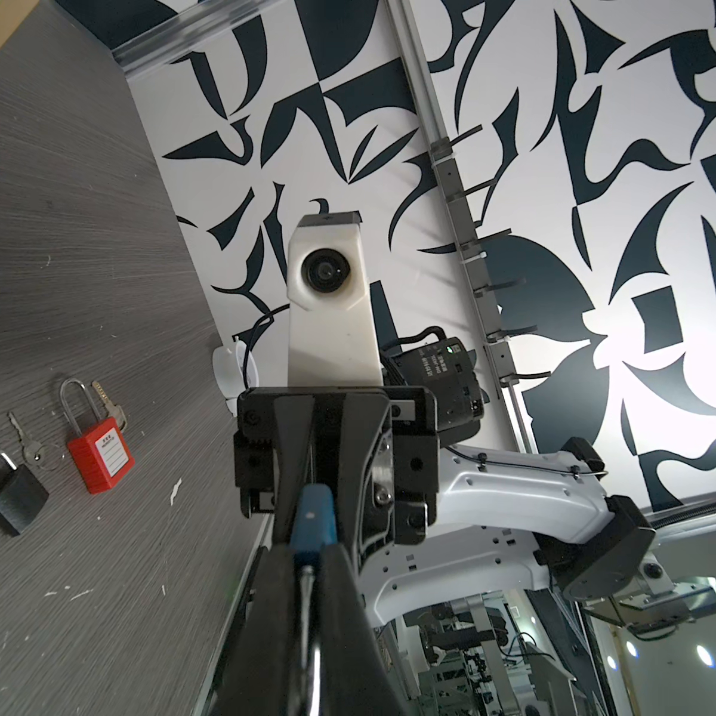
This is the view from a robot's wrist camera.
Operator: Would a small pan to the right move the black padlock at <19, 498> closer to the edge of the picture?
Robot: yes
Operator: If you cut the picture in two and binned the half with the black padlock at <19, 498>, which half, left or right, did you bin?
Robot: left
